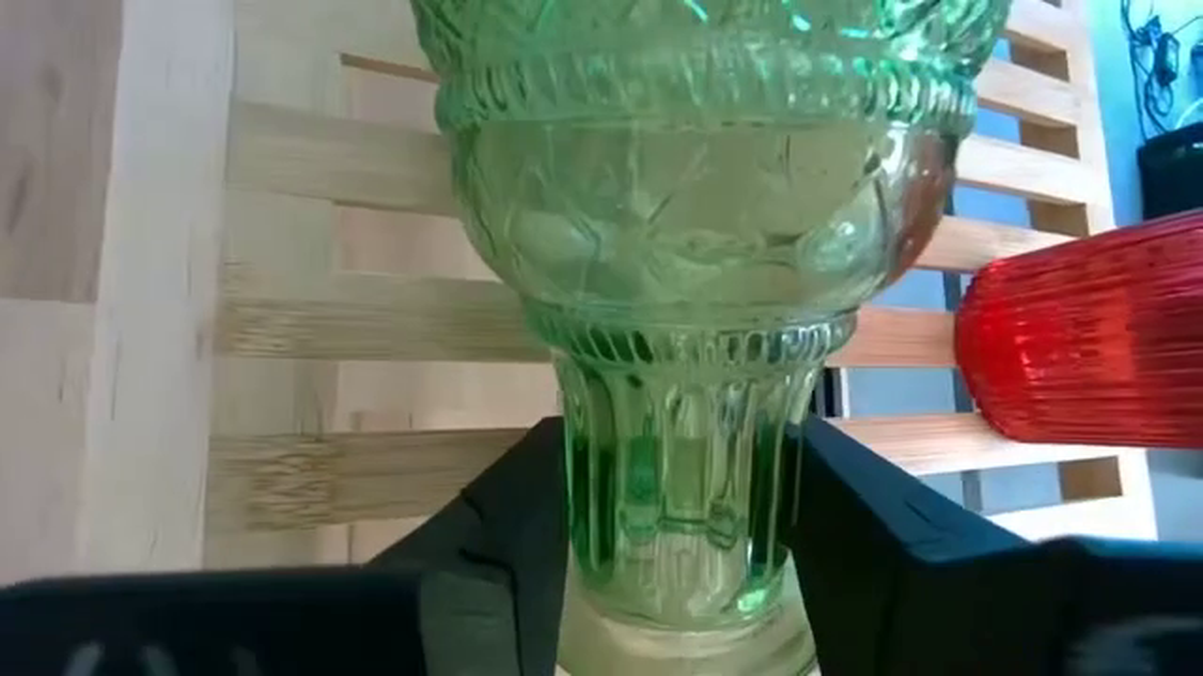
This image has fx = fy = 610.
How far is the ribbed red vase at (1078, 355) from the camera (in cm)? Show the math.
Physical size ≈ 4.8 cm
Edges: (1078, 241), (1078, 442)
Size in pixels = 442 - 241 = 201 px
Depth = focal length × physical size / size in pixels = 610 × 4.8 / 201 = 14.6 cm
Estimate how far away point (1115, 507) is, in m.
0.179
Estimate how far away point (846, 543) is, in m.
0.070
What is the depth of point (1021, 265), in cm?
15.5
